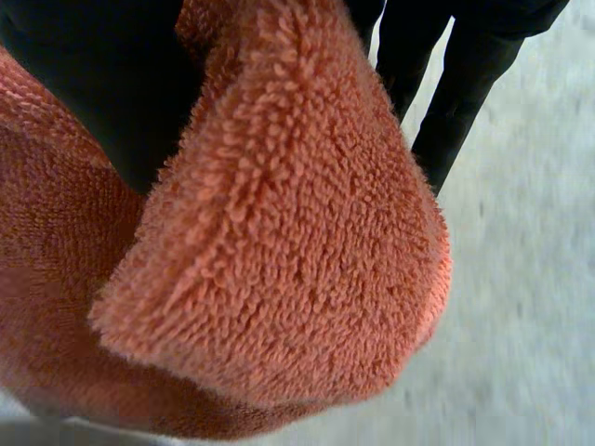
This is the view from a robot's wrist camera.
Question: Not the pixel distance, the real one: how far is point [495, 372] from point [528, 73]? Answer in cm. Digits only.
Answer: 41.9

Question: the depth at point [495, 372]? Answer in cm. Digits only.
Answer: 43.3

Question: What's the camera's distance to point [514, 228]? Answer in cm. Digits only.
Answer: 47.4

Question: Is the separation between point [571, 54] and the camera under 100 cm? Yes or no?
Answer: Yes

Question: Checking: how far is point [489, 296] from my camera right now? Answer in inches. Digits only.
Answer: 17.9

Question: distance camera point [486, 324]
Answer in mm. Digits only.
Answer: 447

